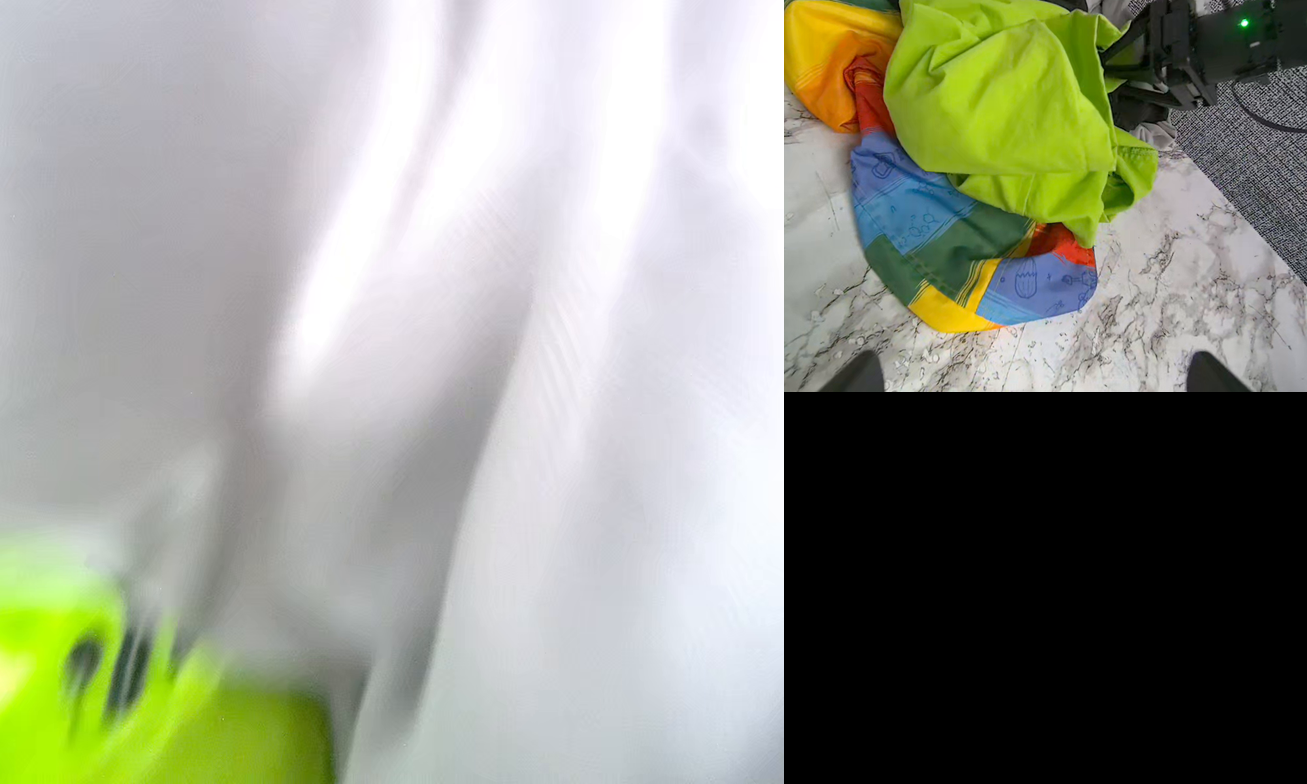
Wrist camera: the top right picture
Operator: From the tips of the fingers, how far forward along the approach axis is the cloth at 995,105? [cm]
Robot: Approximately 17.6 cm.
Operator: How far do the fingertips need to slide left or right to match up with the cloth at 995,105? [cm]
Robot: 2.4 cm left.
